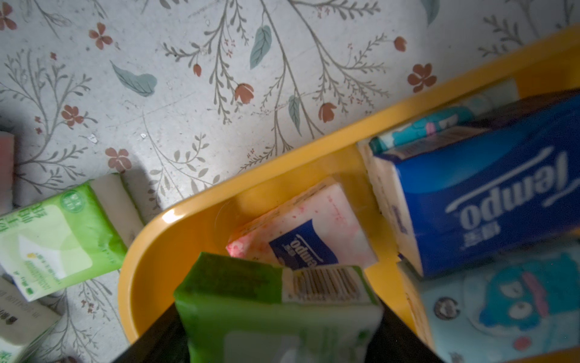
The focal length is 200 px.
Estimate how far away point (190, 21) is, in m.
0.122
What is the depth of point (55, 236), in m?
0.120
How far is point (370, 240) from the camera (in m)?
0.142
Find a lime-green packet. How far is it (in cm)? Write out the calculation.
Pixel: (65, 237)
Edge pixels: (52, 196), (85, 279)
Size in the image = √((85 − 52)² + (279 − 196)²) = 89 px
Physical size ≈ 5.1 cm
Depth = focal length × physical size / size in the image = 200 × 5.1 / 89 = 11.5 cm
